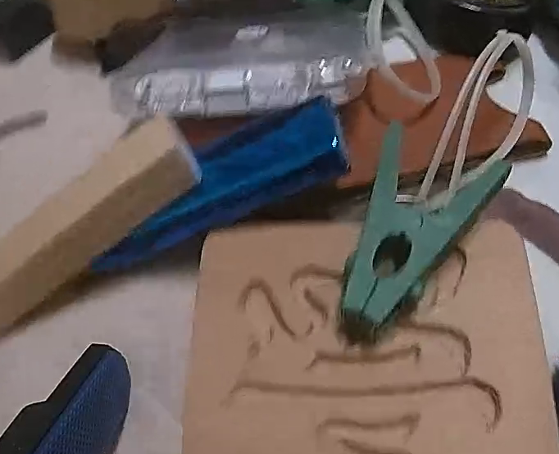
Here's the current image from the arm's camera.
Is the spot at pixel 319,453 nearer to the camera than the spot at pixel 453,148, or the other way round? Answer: The spot at pixel 319,453.
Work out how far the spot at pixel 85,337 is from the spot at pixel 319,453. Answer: 2.5 inches.
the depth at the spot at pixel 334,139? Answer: 4.2 inches.
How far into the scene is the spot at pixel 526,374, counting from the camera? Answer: 3.5 inches.
